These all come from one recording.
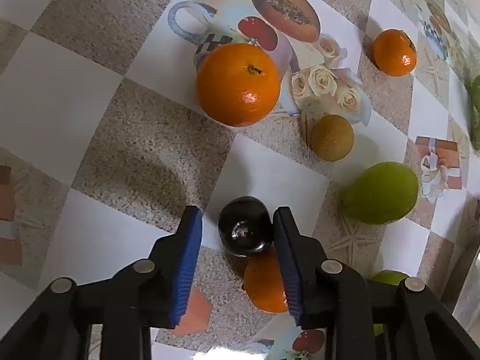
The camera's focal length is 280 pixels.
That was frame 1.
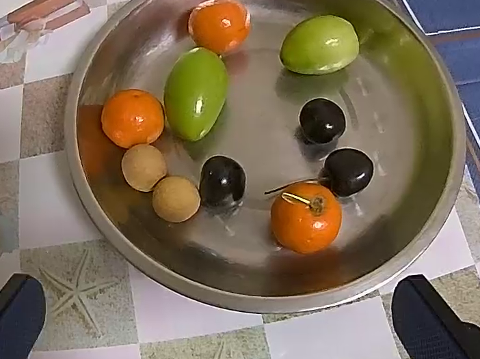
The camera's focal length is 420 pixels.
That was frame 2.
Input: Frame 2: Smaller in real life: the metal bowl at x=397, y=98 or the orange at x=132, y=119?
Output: the orange
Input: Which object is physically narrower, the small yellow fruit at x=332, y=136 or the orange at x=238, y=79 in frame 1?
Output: the small yellow fruit
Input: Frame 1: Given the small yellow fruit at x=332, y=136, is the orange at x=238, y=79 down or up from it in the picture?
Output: up
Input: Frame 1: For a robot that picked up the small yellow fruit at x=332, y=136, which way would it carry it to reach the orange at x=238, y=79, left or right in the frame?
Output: left
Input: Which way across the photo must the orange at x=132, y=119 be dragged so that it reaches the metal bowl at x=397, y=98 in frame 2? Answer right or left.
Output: right
